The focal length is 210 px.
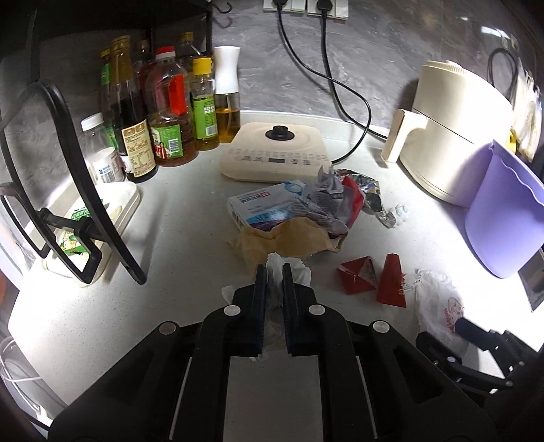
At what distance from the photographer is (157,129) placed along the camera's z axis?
29.2 cm

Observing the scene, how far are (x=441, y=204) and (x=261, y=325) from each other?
41.2cm

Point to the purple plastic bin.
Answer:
(503,211)

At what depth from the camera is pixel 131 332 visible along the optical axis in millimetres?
137

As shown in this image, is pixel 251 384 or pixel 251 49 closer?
pixel 251 384

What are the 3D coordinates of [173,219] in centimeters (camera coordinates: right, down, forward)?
(-12.5, 0.1, 24.7)

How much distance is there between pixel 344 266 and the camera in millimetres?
203

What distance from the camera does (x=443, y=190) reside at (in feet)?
0.945

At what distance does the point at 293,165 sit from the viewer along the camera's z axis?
0.301 meters

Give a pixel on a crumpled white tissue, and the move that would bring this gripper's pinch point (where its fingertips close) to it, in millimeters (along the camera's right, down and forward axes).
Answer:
(275, 273), offset (3, -2, -10)

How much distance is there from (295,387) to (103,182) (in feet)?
1.272

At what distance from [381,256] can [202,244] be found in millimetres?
204

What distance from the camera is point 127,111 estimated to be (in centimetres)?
23.1

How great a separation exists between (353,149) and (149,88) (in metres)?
0.392

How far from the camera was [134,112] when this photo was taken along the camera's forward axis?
239 mm

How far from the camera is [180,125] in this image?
30.7 cm

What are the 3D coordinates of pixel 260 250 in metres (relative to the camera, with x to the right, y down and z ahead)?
(-0.009, 0.025, 0.162)

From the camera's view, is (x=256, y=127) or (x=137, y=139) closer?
(x=137, y=139)

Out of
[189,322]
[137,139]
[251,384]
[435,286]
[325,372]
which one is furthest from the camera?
[137,139]
